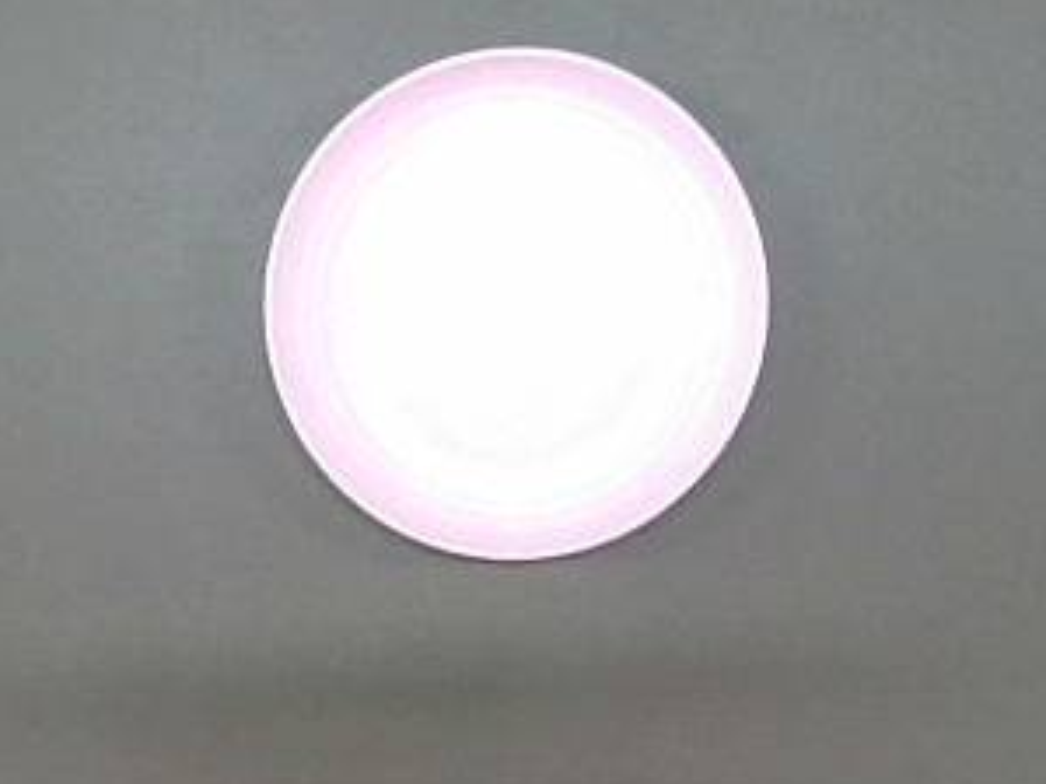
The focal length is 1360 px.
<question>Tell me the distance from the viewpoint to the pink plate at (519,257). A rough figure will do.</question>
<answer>About 54 cm.</answer>
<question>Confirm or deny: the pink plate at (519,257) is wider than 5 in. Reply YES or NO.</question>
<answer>YES</answer>
